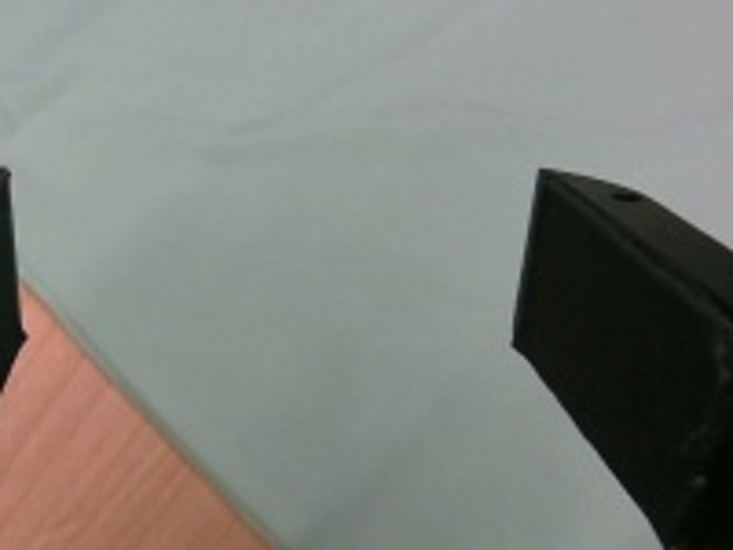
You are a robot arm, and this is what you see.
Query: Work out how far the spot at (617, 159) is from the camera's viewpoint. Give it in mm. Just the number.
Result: 213
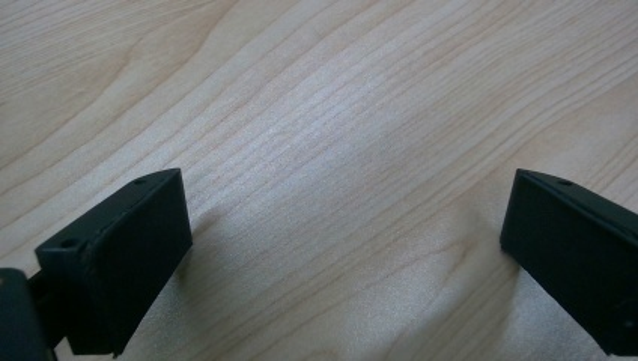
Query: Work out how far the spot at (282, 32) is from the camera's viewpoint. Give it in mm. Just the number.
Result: 130
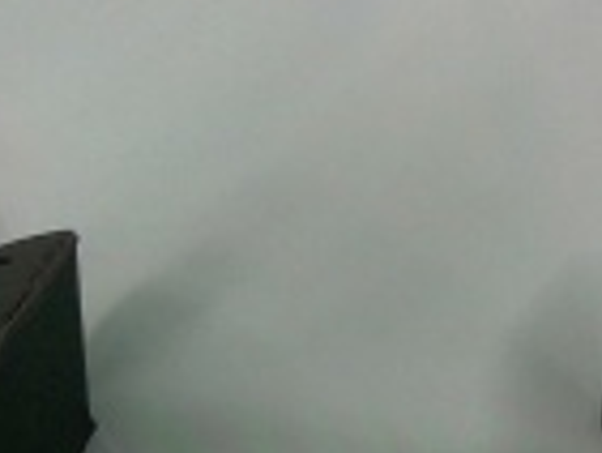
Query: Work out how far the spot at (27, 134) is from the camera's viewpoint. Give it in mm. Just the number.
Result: 127
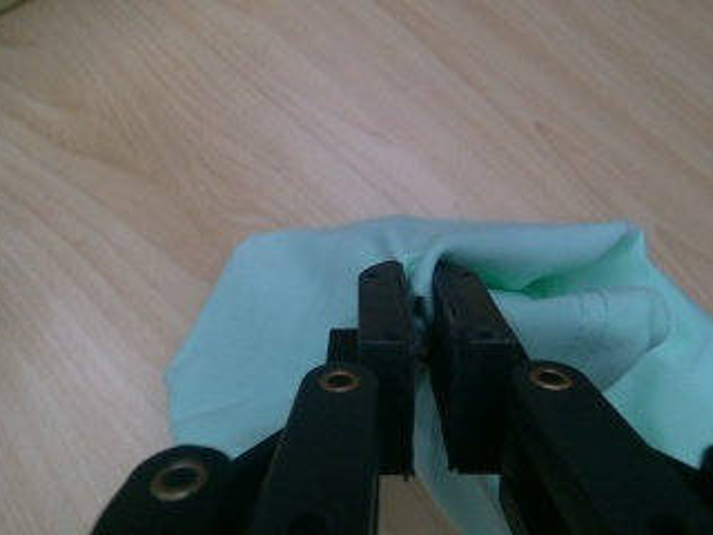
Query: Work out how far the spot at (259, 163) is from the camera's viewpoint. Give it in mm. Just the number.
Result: 227
